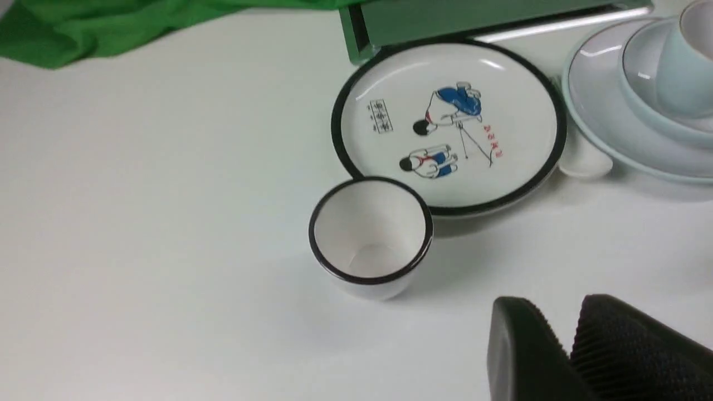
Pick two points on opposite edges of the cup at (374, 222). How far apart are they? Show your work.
Real span ≈ 7.8 cm
Edge pixels: (339, 286), (398, 182)
Span in pixels = √((398 - 339)² + (286 - 182)²) = 120 px
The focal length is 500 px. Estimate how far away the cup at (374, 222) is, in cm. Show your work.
Depth = focal length × real span / span in pixels = 500 × 7.8 / 120 = 32.5 cm
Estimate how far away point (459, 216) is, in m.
0.375
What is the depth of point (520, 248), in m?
0.383
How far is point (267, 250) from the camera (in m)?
0.402
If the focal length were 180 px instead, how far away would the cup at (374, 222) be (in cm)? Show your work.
Depth = focal length × real span / span in pixels = 180 × 7.8 / 120 = 11.7 cm
